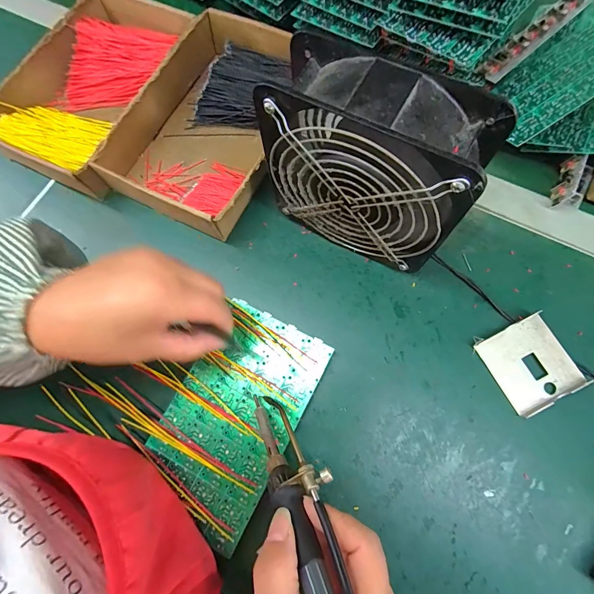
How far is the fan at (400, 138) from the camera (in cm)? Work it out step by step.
Endpoints: (252, 93), (482, 194)
Actual size ≈ 19.6 cm
Size in pixels = √((482 - 252)² + (194 - 93)²) = 251 px
Focal length ≈ 330 px
Depth = focal length × actual size / size in pixels = 330 × 19.6 / 251 = 25.8 cm
